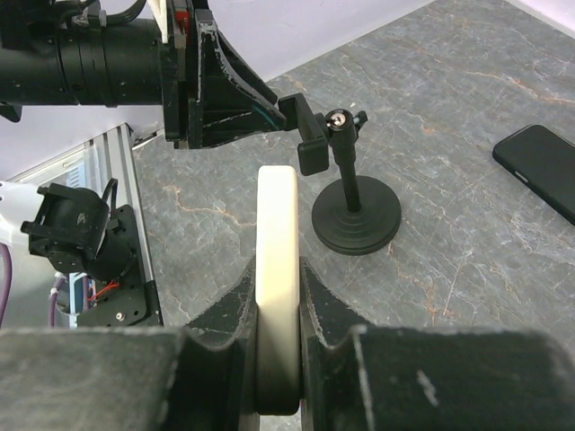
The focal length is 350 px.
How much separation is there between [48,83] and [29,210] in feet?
0.729

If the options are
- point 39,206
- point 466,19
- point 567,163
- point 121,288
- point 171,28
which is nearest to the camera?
point 171,28

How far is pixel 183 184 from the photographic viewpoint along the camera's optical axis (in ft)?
1.843

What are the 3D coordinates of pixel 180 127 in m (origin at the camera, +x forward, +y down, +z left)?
(0.257, -0.065, 0.077)

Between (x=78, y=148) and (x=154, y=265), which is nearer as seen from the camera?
(x=154, y=265)

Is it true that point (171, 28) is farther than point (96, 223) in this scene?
No

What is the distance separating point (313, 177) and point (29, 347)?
0.481m

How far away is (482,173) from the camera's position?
44.3cm

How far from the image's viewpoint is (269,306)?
0.307ft

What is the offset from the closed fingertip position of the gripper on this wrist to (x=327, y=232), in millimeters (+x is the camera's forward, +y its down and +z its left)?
(290, -1, -54)

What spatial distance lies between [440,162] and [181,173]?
392 millimetres

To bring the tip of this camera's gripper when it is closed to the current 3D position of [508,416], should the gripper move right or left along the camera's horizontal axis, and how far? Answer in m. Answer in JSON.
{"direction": "right", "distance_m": 0.021}

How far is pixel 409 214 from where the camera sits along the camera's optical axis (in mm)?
439

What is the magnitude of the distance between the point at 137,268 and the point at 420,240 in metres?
0.375

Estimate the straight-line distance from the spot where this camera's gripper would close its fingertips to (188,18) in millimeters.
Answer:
158

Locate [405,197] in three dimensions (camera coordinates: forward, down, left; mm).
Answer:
(452, -23, -154)

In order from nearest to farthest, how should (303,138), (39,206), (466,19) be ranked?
(303,138) → (39,206) → (466,19)

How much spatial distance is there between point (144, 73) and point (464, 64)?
511mm

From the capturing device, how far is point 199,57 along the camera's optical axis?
0.216 metres

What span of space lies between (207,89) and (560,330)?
0.389m

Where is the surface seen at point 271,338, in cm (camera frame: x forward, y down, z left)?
(9.2, 3.2, 0.4)

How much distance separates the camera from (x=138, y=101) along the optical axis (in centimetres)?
24.2

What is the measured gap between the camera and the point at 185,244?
1.642ft

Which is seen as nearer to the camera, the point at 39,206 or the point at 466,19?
the point at 39,206

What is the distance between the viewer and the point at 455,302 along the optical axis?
37.4 centimetres

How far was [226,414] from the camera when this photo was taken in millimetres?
58

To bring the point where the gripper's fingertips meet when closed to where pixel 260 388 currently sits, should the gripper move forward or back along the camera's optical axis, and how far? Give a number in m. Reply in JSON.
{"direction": "back", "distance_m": 0.058}
